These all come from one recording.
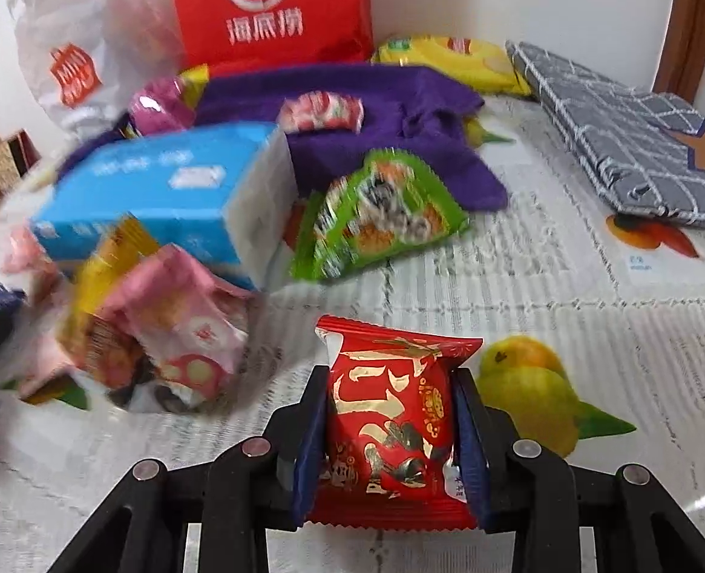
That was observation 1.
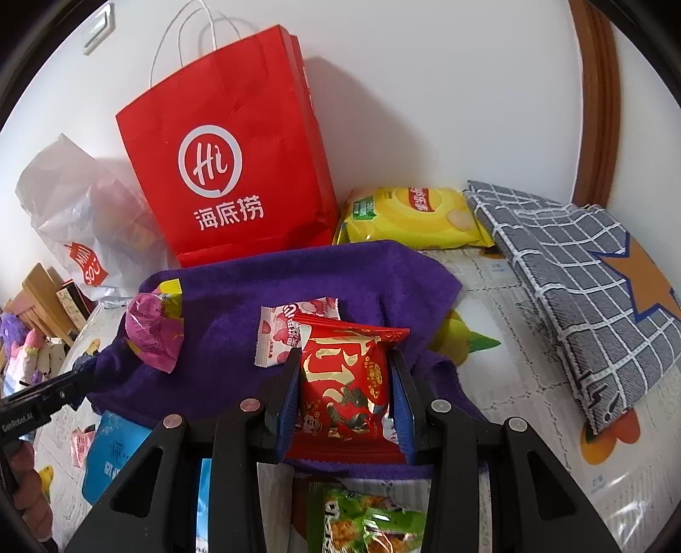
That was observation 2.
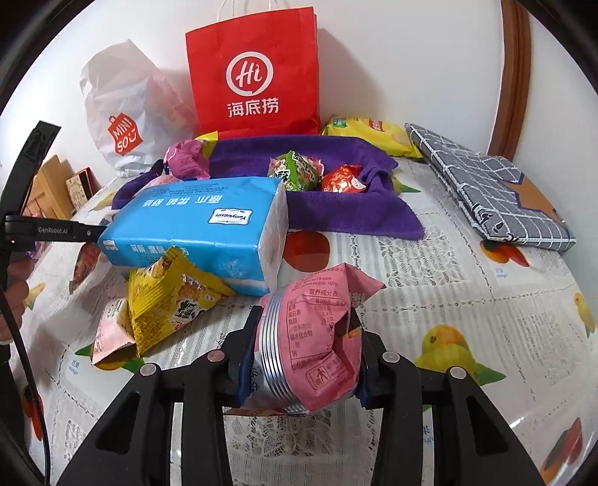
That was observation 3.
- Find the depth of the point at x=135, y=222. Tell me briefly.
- Maybe 14.4 cm.
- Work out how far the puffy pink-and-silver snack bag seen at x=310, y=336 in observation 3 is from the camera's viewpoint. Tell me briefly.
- Approximately 7.9 cm.
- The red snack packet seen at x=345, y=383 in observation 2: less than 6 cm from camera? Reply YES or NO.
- NO
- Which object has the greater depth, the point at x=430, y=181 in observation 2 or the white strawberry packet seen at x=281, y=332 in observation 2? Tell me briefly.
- The point at x=430, y=181 in observation 2.
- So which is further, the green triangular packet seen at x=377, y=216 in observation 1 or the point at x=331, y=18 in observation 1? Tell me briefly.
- The point at x=331, y=18 in observation 1.
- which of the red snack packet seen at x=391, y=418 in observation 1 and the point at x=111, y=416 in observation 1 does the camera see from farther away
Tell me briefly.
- Looks like the point at x=111, y=416 in observation 1.
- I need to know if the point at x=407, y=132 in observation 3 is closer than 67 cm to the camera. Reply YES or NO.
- YES
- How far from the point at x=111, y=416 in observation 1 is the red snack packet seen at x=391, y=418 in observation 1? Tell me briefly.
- Just about 13.4 cm.
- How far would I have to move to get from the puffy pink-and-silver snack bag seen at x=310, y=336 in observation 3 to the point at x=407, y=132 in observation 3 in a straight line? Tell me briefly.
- Approximately 42.0 cm.
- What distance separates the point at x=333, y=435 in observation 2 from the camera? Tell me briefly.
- Roughly 8.6 cm.
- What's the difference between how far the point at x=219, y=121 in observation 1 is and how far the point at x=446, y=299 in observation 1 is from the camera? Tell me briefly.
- Roughly 17.2 cm.
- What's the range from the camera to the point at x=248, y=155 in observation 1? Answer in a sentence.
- The point at x=248, y=155 in observation 1 sits about 16.9 cm away.
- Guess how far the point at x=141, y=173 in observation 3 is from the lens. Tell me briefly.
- Maybe 39.6 cm.
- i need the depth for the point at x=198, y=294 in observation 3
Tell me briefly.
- 13.5 cm, roughly.
